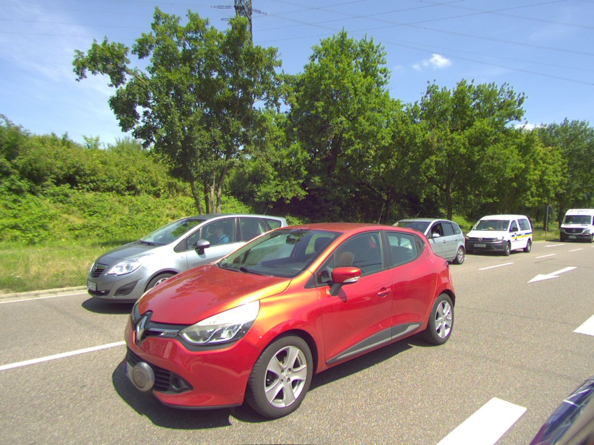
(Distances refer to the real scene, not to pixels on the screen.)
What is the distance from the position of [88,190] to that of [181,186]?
563 cm

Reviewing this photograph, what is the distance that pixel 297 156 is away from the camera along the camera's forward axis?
80.1 ft

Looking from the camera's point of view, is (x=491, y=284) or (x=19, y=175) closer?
(x=491, y=284)

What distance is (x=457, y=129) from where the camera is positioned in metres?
25.2

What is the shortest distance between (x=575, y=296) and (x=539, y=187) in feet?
97.6

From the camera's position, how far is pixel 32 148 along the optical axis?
55.7 feet

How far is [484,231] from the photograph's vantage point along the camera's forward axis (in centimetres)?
1698

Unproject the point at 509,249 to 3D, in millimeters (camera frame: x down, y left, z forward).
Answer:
(1095, -9160, 16476)

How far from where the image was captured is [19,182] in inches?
633

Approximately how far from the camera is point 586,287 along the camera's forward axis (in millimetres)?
8624

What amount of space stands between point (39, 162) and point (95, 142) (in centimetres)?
720

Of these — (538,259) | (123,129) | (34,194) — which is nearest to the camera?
(123,129)

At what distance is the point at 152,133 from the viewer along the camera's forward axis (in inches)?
437

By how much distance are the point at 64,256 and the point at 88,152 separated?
47.4 feet

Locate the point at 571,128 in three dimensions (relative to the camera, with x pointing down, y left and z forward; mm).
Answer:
(-11145, -33862, 47148)

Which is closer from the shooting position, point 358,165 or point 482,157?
point 482,157

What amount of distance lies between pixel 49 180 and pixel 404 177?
80.0 feet

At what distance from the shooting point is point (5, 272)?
7.63 metres

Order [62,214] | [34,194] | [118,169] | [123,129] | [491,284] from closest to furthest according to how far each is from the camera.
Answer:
1. [491,284]
2. [123,129]
3. [62,214]
4. [34,194]
5. [118,169]

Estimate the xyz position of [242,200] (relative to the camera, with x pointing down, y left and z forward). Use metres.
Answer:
(-1.66, 4.19, 27.94)

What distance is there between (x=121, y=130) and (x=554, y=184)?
42.3 m

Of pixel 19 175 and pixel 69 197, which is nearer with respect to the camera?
pixel 19 175

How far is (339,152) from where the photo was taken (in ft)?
94.7
